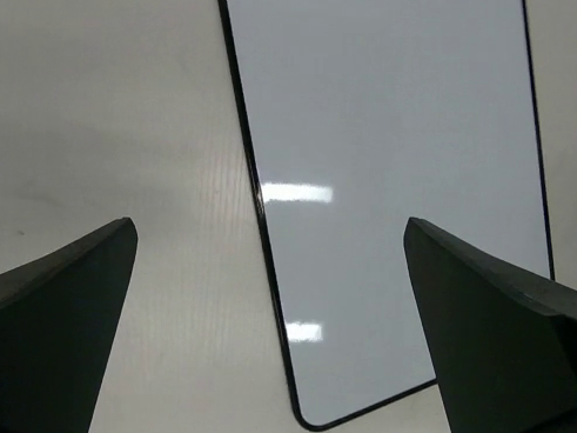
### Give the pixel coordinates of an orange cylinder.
can't see any orange cylinder

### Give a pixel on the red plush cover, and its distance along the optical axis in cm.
no red plush cover in view

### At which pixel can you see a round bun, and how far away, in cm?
round bun not found

